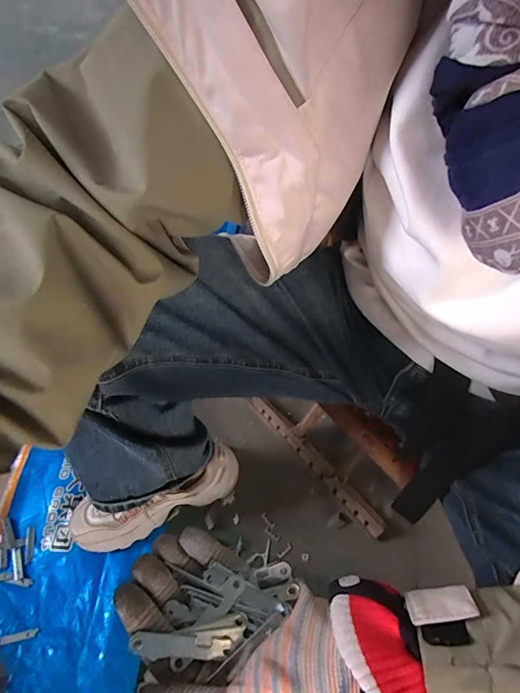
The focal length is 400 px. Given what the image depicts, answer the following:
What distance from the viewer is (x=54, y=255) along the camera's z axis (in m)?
0.204

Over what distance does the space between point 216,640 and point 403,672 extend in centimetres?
9.4

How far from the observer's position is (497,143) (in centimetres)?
12.1

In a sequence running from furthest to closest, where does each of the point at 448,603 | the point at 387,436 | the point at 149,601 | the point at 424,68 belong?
the point at 387,436 > the point at 149,601 > the point at 448,603 > the point at 424,68

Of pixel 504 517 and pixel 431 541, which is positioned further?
pixel 431 541

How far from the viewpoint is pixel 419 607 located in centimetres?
19.7

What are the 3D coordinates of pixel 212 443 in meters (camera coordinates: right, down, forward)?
(-0.067, 0.136, 0.567)

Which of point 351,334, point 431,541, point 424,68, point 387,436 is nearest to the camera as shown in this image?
point 424,68

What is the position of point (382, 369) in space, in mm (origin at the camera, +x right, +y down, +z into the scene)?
(118, 22, 387)

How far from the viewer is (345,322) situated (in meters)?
0.416

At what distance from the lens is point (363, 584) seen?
21.5 cm

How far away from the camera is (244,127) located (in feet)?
0.620

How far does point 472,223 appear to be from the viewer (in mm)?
139

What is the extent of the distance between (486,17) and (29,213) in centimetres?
21.1

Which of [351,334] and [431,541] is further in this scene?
[431,541]

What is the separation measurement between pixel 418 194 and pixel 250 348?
0.749 ft

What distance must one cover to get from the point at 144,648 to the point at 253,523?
0.450 m

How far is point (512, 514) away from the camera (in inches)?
12.11

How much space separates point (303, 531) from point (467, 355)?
443 millimetres

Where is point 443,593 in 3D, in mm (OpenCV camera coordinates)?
(94, 127, 207)

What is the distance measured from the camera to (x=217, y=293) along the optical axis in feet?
1.165

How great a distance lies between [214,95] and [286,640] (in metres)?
0.263
